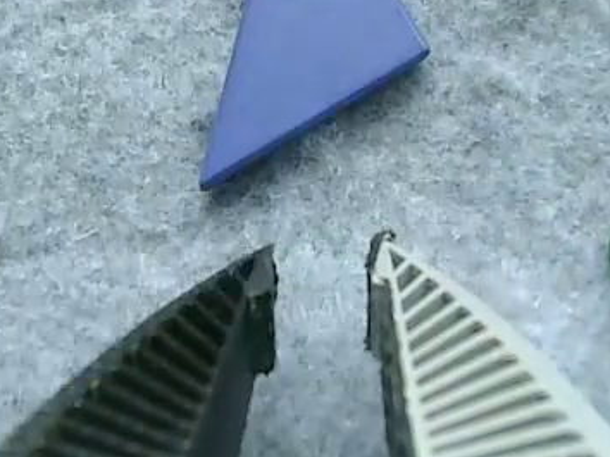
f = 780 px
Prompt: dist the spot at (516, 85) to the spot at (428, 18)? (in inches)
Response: I'd say 0.8 in.

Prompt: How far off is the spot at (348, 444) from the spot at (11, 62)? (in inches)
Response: They're about 3.7 in apart.

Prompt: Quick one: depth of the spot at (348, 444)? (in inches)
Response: Approximately 5.4 in.

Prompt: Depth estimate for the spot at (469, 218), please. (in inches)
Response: 5.5 in or so.

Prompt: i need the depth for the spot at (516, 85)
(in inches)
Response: Roughly 5.5 in from the viewpoint.

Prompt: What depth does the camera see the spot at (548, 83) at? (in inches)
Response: The depth is 5.5 in.

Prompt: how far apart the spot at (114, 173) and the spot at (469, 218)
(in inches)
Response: Close to 2.6 in.

